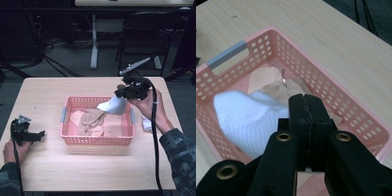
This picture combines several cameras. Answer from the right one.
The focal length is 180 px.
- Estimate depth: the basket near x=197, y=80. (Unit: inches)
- The depth is 12.2 inches.
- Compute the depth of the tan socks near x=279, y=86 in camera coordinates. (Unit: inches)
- Estimated at 14.0 inches.
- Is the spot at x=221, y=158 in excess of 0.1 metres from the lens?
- yes
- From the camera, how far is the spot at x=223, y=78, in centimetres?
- Somewhere near 34.2 centimetres.
